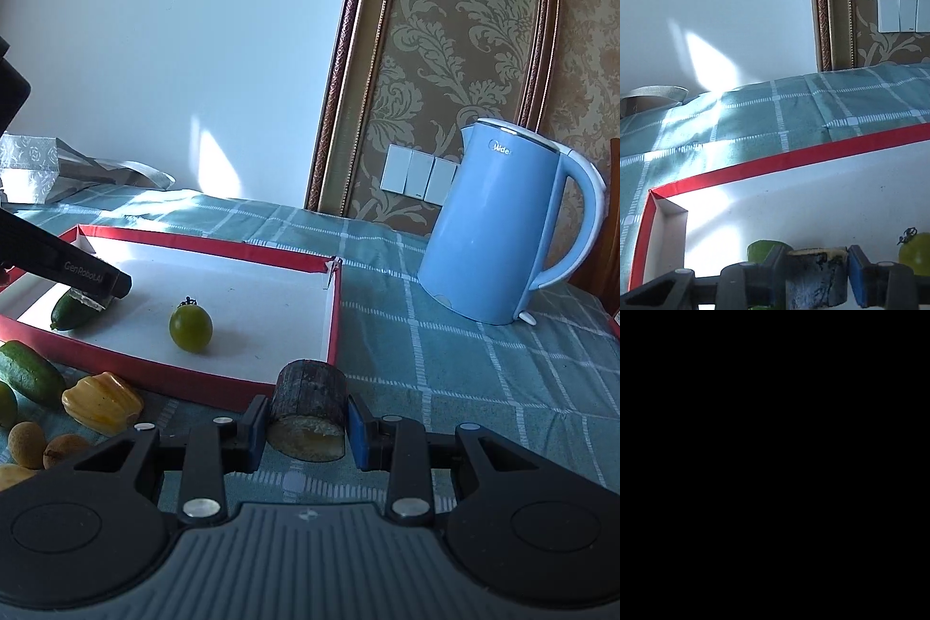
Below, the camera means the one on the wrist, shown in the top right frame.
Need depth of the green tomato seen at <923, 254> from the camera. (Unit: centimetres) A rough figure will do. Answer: Around 16 cm.
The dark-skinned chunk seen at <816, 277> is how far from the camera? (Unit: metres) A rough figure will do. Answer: It's about 0.13 m away.
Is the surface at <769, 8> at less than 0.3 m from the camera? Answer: No.
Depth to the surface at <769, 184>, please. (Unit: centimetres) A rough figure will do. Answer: The camera is 28 cm from the surface at <769, 184>.
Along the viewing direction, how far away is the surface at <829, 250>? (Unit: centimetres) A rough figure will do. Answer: Depth: 13 cm.
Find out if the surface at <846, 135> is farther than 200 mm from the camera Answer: Yes.
